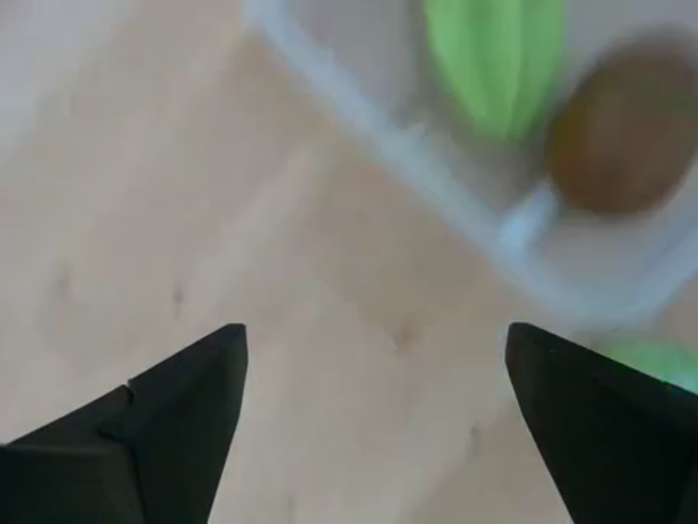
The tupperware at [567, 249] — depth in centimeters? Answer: 19.7 cm
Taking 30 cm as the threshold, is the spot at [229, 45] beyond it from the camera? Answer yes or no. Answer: No
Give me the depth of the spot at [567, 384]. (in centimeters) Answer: 8.4 cm
